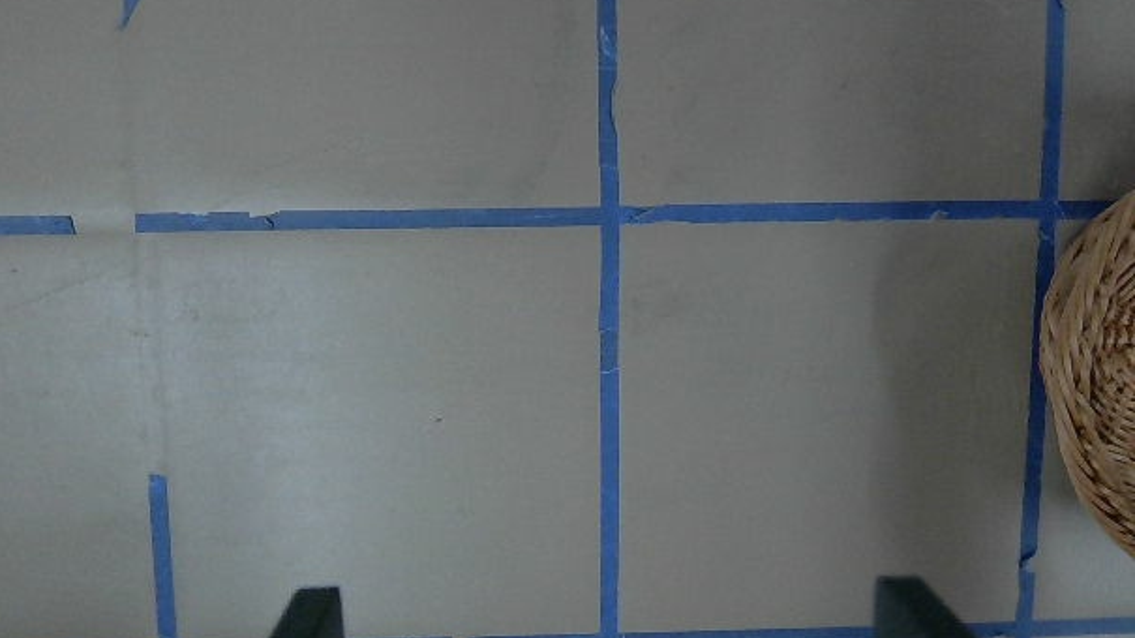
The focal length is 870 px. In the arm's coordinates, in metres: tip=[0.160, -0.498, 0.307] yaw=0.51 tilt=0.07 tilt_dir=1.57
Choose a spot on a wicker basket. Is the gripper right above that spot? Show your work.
Wicker basket: pixel (1087, 334)
Where the gripper would land: (547, 371)
Gap right in the picture ≈ 0.248 m
Gap up in the picture ≈ 0.021 m
Picture right, in the arm's axes = (cos(yaw), sin(yaw)) = (cos(0.51), sin(0.51)) = (0.873, 0.488)
Picture up, in the arm's axes = (-sin(yaw), cos(yaw)) = (-0.488, 0.873)
Move = gap right × picture right + gap up × picture up = 0.248 × (0.873, 0.488) + 0.021 × (-0.488, 0.873) = (0.206, 0.139) m
Goal = tip + move = (0.160, -0.498) + (0.206, 0.139) = (0.366, -0.359) m
Distance to move = √(0.206² + 0.139²) = 0.249 m
Lined up (within 0.02 m)? 0.249 ≥ 0.02, so no
